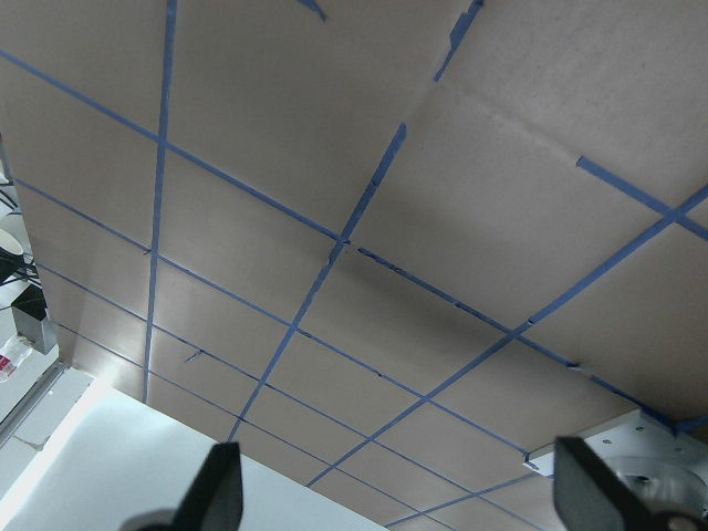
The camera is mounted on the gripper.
Question: What's the distance to the point at (x=543, y=481) from the camera position in centimetres? Digits only.
Answer: 89

Question: depth check: the point at (x=491, y=48) vs the point at (x=82, y=437), which is farther
Answer: point at (x=82, y=437)

Question: Can you measure the point at (x=543, y=481) to the point at (x=448, y=164) in centimetres? Digits only.
Answer: 66

Question: how far away is the point at (x=393, y=465) from the camera in this shot
I need it in centimetres. Digits only.
Answer: 106

Question: Find the distance between the point at (x=448, y=164) and the camera. I need it in centimetres. Digits only.
Answer: 48

Question: Relative to the camera, is the point at (x=322, y=17) farther off than the point at (x=195, y=84)? True or false?
Answer: false

Question: Not the pixel distance, the real one: how far is the point at (x=195, y=84) from the point at (x=82, y=437) in centimetres? Digits only.
Answer: 219

